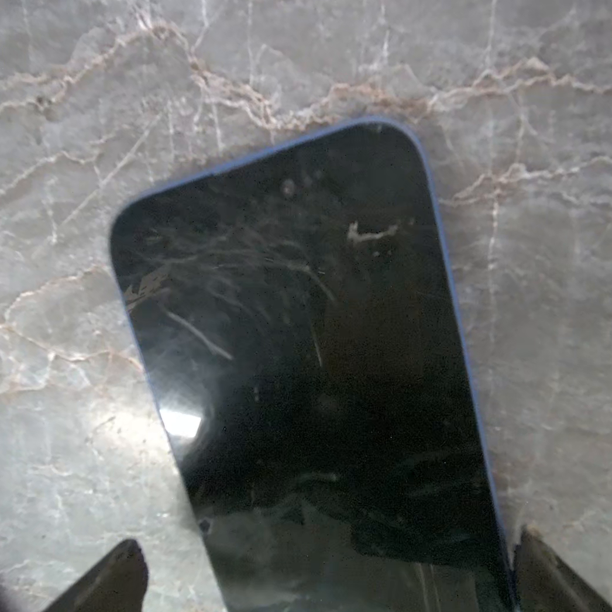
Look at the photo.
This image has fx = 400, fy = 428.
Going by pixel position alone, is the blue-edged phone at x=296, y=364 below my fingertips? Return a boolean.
False
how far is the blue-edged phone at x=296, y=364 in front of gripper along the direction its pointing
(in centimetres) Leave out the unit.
1.6
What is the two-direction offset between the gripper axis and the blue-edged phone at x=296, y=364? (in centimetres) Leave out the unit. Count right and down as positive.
-0.5, -4.2
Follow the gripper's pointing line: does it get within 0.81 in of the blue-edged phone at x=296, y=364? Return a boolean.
False
